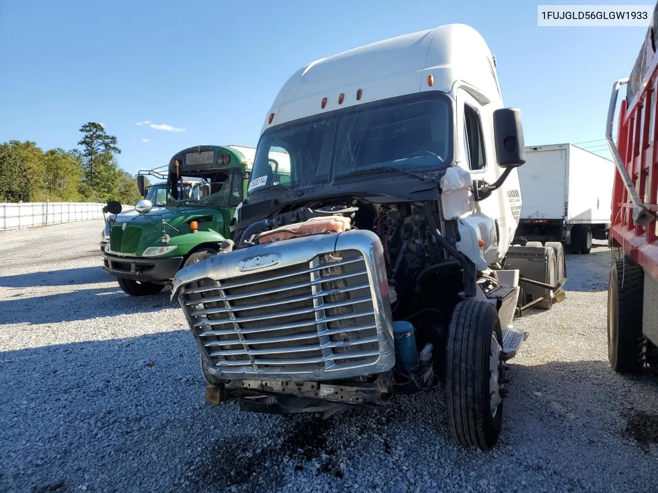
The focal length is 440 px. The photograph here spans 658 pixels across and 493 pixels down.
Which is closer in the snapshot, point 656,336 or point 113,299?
point 656,336

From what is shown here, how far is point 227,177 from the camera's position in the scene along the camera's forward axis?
8.92 meters

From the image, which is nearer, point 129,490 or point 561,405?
point 129,490

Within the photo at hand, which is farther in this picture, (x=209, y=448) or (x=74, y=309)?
(x=74, y=309)

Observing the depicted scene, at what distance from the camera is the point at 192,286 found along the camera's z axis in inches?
113

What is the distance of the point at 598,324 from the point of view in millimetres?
6090

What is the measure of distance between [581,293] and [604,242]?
1356cm

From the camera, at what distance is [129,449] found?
3.26 m

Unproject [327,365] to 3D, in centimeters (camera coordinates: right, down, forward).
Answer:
(-1, 70, 261)

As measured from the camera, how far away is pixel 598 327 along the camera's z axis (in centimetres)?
598

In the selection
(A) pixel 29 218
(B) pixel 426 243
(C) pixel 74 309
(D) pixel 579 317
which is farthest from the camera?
(A) pixel 29 218

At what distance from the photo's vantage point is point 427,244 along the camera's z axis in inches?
140

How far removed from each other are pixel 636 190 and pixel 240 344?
11.1ft

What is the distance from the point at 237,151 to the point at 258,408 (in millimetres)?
6698

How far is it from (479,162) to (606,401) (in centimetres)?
233

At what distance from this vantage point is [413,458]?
2.99 m

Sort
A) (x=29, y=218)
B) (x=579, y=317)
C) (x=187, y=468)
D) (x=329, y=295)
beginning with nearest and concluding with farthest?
1. (x=329, y=295)
2. (x=187, y=468)
3. (x=579, y=317)
4. (x=29, y=218)

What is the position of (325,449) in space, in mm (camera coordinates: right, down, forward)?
(-27, 1441, 3158)

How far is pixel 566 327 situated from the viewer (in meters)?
5.97

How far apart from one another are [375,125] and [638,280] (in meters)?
2.65

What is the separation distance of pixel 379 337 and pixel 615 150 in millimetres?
2504

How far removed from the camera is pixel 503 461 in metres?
2.89

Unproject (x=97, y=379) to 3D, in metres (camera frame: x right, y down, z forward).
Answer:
(-2.40, 1.38, 4.62)
